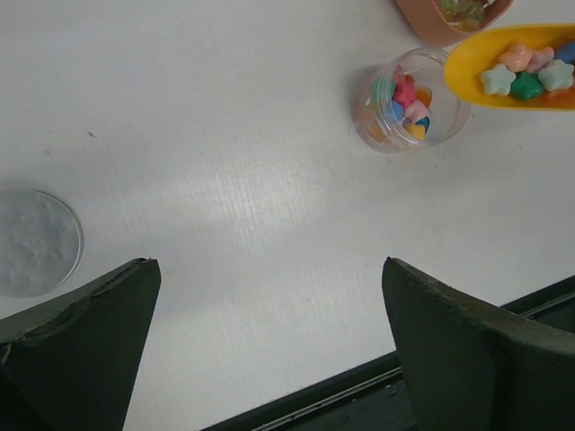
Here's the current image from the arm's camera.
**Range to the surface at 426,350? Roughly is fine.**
Approx. 107 millimetres.

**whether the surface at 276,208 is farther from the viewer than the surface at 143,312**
Yes.

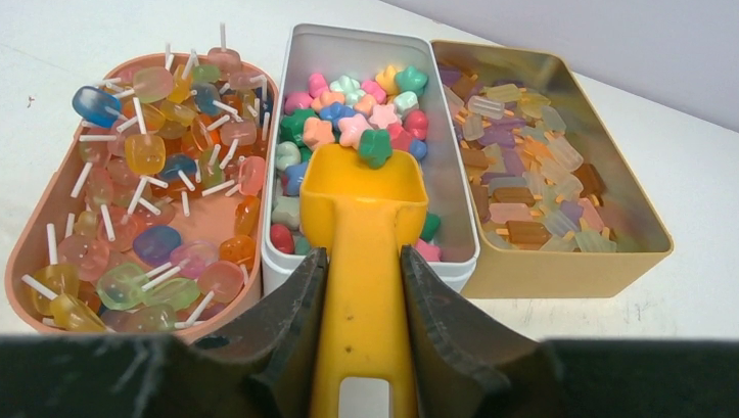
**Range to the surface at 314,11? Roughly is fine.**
Approx. 423 millimetres.

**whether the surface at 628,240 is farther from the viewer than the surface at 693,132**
No.

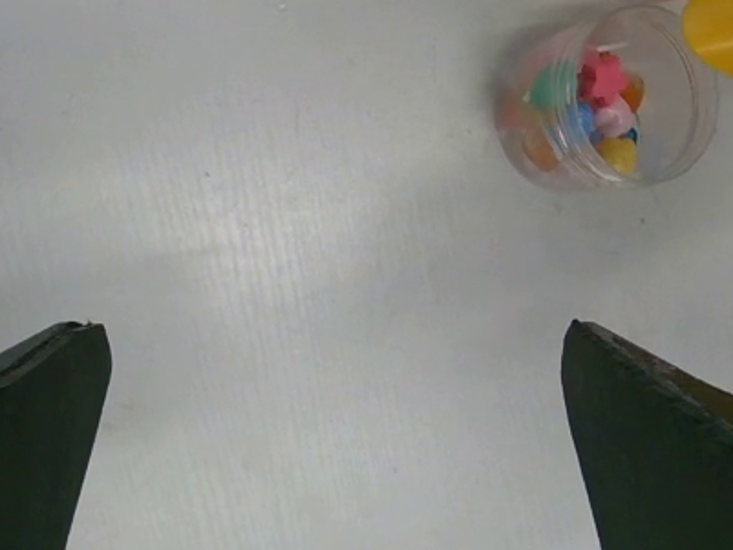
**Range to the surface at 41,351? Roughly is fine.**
Approx. 120 millimetres.

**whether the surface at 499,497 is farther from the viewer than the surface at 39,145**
Yes.

